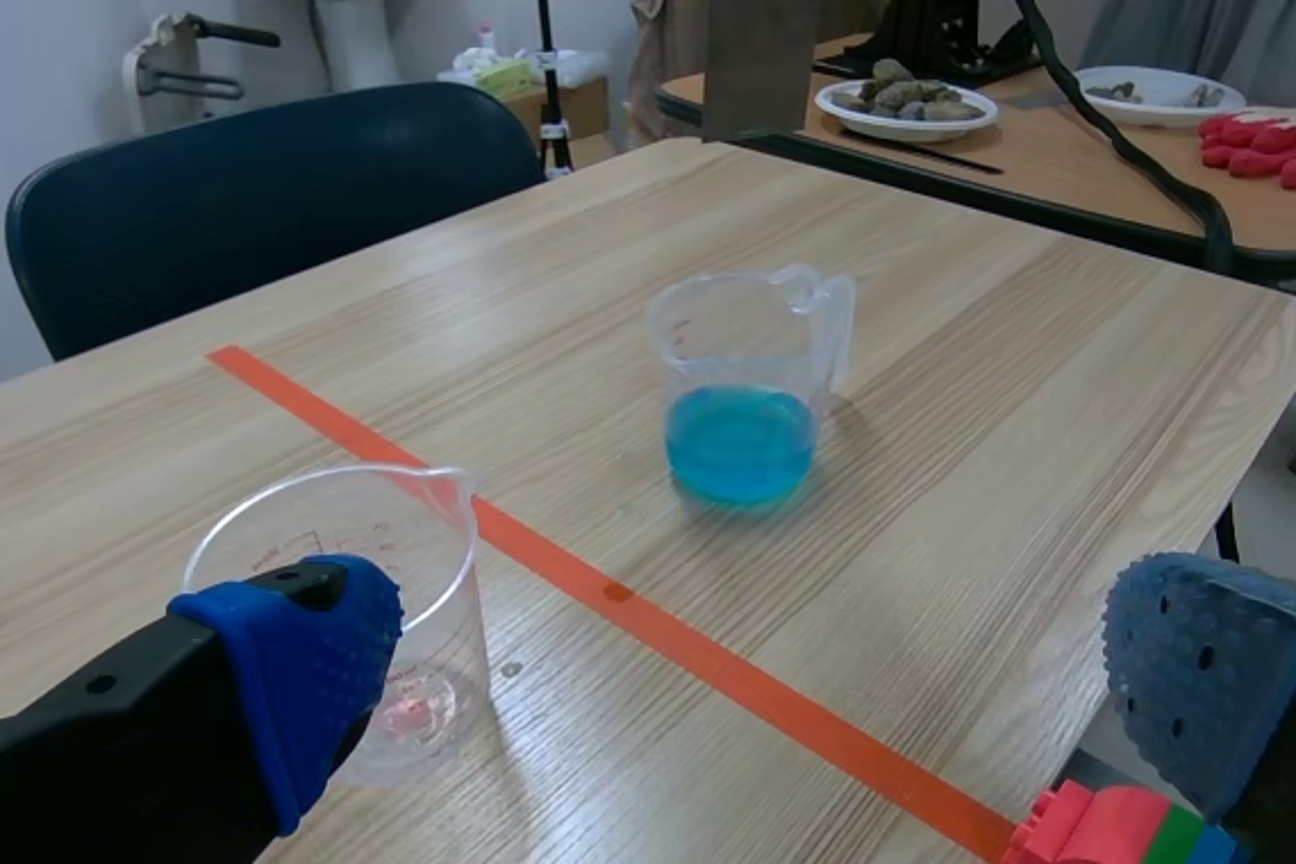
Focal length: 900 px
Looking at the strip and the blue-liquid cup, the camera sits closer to the strip.
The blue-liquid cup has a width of 8.5 centimetres.
